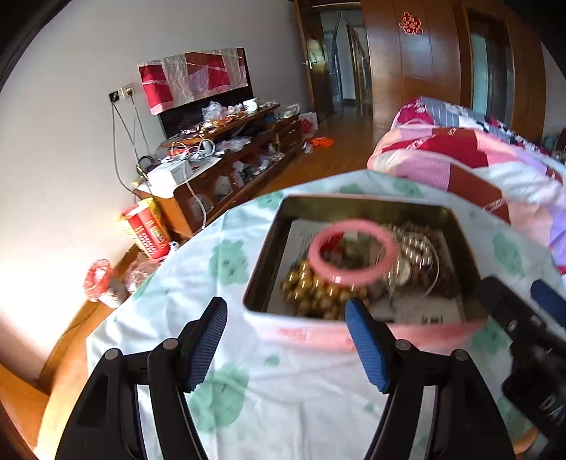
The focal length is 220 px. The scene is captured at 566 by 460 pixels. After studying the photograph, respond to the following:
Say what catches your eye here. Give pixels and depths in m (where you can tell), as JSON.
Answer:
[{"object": "cloth-covered table", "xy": [283, 389], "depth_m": 0.142}, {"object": "red box", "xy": [147, 230], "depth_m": 1.046}, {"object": "pink bangle", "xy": [352, 253]}, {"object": "pink-sided metal tin", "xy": [269, 248], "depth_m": 0.202}, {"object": "cluttered wooden TV cabinet", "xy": [226, 166], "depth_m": 1.216}]

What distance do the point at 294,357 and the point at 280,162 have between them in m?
1.671

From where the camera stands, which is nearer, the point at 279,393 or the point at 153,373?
the point at 153,373

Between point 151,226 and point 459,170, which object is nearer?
point 459,170

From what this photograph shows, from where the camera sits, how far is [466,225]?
21.6 centimetres

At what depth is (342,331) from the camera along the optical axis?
13.4 centimetres

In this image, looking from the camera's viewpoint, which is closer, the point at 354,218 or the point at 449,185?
the point at 354,218

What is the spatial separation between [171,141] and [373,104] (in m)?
2.523

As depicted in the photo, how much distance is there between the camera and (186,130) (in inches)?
44.66

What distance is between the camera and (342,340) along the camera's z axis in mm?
143

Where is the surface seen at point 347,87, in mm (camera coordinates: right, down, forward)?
(1279, -3224, 3503)

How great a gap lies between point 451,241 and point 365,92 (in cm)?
430.0

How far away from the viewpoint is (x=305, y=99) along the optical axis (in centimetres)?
246.2

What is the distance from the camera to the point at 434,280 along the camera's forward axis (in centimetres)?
16.3

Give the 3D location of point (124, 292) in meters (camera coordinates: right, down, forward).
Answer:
(-0.919, 0.278, 0.974)

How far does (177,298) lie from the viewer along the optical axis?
0.687 feet

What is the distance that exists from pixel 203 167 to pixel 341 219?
3.182ft

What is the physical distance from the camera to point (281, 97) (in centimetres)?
201.3
